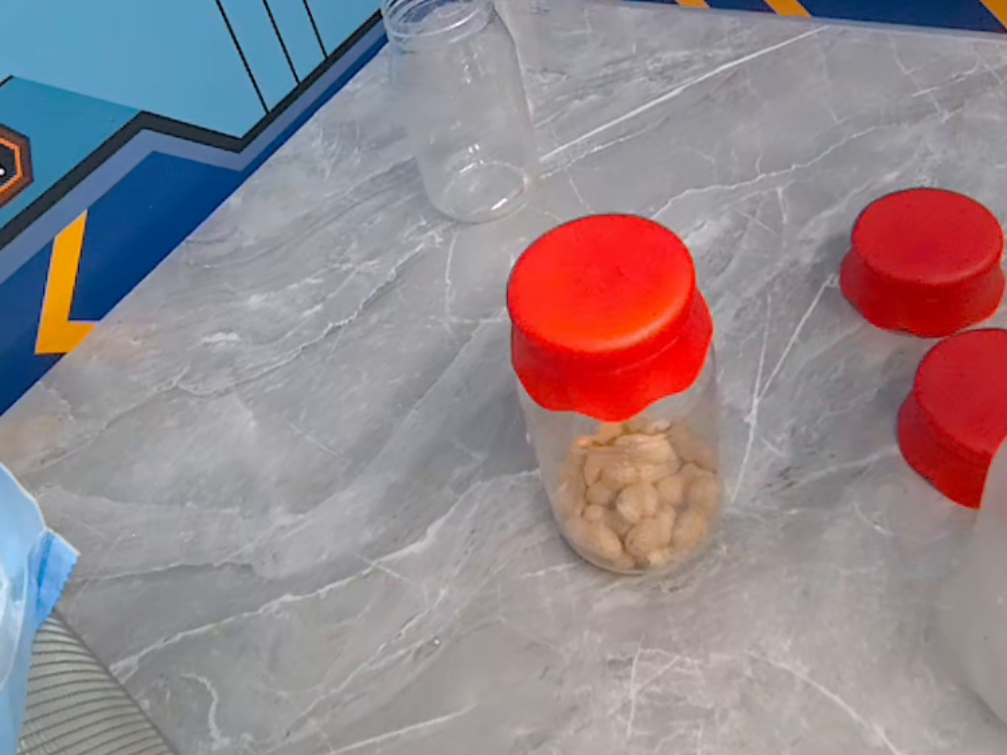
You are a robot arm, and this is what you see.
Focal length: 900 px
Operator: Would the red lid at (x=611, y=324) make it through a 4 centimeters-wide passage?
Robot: no
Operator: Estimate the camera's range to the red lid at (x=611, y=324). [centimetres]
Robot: Maybe 29.3 centimeters.
